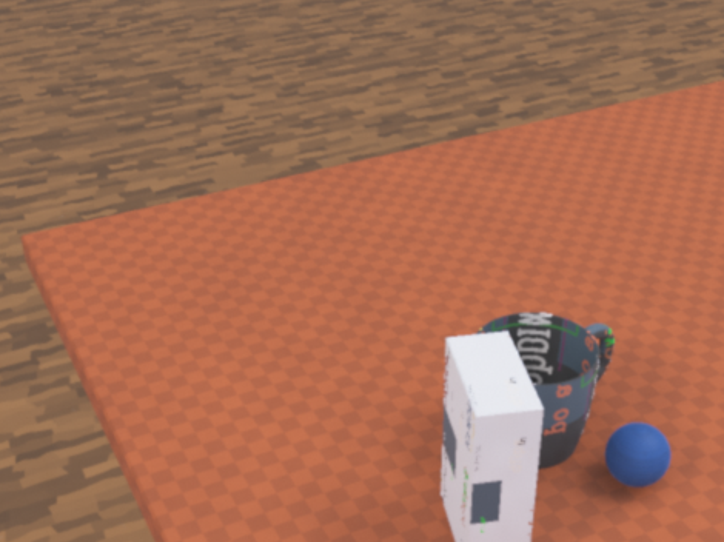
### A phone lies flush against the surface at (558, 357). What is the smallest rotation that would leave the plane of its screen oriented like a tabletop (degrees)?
86

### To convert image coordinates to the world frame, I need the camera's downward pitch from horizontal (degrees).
32

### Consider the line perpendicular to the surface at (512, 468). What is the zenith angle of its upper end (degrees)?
90

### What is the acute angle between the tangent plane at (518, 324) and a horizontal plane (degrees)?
89

